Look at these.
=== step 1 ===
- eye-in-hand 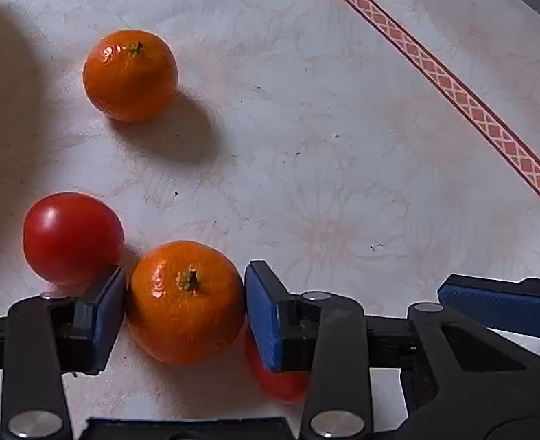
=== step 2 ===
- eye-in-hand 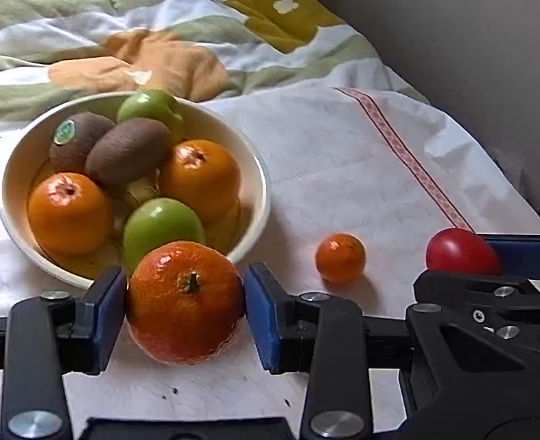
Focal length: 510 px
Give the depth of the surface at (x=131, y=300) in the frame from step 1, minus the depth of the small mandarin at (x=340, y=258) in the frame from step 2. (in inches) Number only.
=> -8.5
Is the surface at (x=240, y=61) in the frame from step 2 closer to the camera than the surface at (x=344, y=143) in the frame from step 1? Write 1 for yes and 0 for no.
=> 0
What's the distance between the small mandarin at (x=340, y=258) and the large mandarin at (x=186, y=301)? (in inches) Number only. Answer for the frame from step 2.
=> 9.2
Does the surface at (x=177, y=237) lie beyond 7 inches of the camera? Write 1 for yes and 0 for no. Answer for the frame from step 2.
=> 1
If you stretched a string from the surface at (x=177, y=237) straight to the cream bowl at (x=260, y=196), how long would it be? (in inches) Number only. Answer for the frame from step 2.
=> 3.2
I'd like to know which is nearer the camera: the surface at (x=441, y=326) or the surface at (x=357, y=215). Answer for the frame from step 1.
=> surface at (x=441, y=326)
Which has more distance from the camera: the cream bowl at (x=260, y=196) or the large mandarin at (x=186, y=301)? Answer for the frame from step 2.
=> cream bowl
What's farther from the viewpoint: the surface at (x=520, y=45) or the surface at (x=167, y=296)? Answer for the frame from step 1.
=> surface at (x=520, y=45)
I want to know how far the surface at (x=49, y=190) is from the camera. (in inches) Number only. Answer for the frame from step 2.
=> 12.1
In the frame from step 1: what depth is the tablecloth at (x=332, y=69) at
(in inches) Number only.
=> 9.3
